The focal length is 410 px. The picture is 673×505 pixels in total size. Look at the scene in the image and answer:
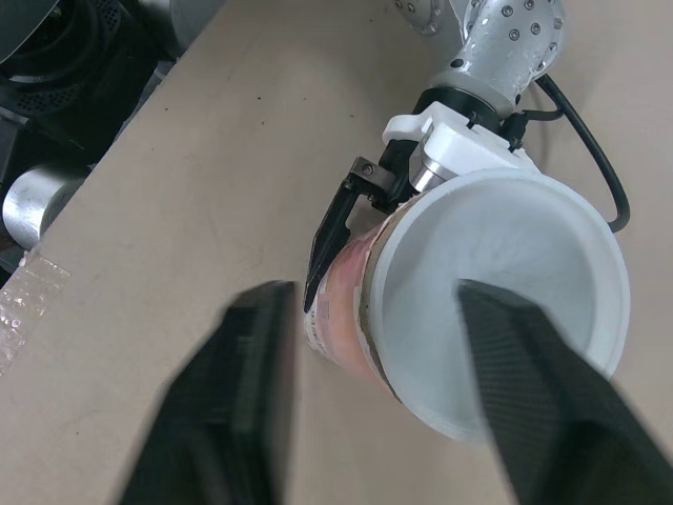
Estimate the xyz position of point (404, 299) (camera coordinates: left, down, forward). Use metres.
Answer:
(-0.017, 0.011, 0.103)

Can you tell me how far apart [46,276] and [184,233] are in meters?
0.074

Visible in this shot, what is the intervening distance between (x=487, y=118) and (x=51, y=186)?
1.099ft

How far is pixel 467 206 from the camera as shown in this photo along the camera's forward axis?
0.347 ft

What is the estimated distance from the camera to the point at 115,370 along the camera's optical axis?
0.702 feet

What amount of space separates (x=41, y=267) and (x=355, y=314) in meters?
0.192

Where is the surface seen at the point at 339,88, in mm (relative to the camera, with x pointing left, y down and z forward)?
(-1, -101, 251)

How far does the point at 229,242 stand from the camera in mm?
231

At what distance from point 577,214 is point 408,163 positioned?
0.297 feet

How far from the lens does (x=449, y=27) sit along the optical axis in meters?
0.224

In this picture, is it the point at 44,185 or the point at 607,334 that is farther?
the point at 44,185

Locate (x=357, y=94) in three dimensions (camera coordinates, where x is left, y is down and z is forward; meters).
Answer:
(-0.012, -0.098, 0.253)

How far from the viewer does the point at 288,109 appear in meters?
0.245

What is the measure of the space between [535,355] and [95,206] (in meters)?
0.229

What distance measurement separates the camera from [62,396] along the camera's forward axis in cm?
20.9

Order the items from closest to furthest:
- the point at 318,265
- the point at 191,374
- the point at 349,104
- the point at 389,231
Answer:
the point at 191,374, the point at 389,231, the point at 318,265, the point at 349,104

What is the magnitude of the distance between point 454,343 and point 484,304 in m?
0.017

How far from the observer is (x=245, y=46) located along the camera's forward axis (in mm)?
246

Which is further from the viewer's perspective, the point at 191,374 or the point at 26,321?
the point at 26,321

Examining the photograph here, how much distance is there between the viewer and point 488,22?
197mm

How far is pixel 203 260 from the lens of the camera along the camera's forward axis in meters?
0.227

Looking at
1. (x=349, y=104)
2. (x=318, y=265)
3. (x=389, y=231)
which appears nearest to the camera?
(x=389, y=231)

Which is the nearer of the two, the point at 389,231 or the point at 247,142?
the point at 389,231
